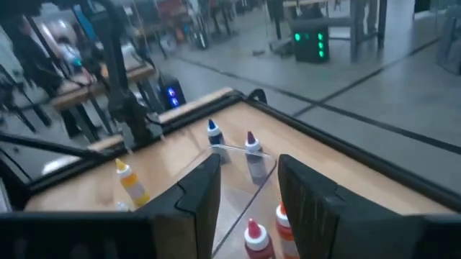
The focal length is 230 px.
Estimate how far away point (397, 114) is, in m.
1.886
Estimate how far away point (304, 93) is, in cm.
260.7
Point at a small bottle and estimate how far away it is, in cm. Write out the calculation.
Pixel: (258, 240)
Endpoints: (245, 240), (270, 238)
Size in pixels = √((270 - 245)² + (240 - 238)²) = 25 px
True size ≈ 3.0 cm
Distance = focal length · true size / size in pixels = 230 · 3.0 / 25 = 27.6 cm
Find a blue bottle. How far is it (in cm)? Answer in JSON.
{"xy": [215, 134], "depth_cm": 53.4}
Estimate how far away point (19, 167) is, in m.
0.649
